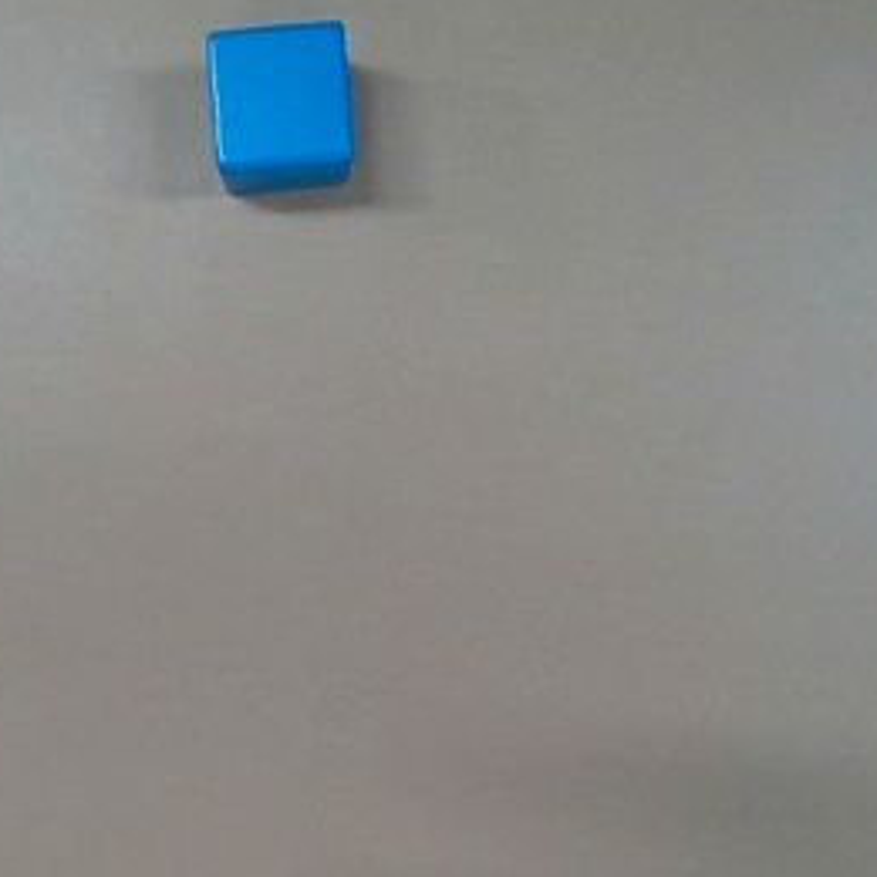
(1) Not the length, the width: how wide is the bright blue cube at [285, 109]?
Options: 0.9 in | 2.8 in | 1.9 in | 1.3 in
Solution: 1.9 in
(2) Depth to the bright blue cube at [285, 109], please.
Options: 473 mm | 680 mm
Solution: 473 mm
